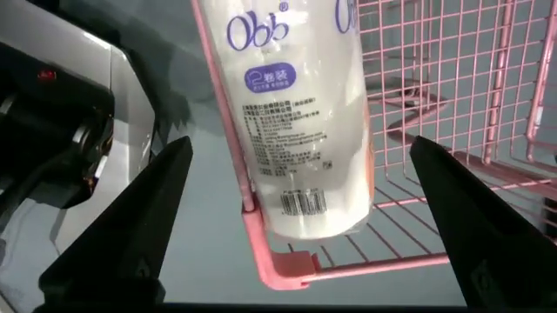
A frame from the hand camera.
Between the white cylindrical pack @ x=296, y=130 and the spot at pixel x=283, y=229, the one that lies farther from the camera is the spot at pixel x=283, y=229.
From the look of it, the spot at pixel x=215, y=187 is 98.4 centimeters from the camera.
Looking at the spot at pixel x=225, y=156 and the spot at pixel x=126, y=90, the one further back is the spot at pixel x=225, y=156.
The spot at pixel x=192, y=218 sits 102.5 centimeters from the camera.
